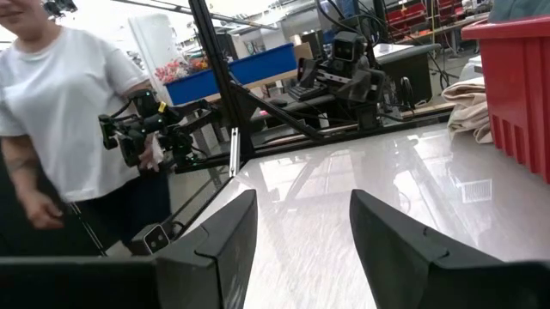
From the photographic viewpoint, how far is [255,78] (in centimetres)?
256.0

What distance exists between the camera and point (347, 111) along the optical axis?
76.8 cm

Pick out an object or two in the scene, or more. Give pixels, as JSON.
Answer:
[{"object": "white T-shirt", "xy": [64, 112]}]

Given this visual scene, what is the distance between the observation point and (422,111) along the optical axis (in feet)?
2.545

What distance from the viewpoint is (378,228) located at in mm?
79

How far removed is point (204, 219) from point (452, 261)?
556 millimetres

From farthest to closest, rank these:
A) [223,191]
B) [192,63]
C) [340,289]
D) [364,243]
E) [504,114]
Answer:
[192,63], [223,191], [504,114], [340,289], [364,243]

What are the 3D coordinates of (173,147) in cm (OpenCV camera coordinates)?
(-34.5, -2.9, 92.7)

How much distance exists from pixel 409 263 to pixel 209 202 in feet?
2.015

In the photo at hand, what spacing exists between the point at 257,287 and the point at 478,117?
0.505m

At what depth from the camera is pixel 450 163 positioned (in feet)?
1.594

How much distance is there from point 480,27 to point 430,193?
0.256 metres

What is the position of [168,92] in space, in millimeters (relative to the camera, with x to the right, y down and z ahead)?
(-999, -588, 2557)

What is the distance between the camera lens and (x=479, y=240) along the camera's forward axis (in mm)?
306

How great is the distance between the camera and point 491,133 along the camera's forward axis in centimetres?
49.1

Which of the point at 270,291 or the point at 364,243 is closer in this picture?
the point at 364,243

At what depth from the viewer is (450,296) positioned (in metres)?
0.051

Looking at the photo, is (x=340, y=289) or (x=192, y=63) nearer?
(x=340, y=289)
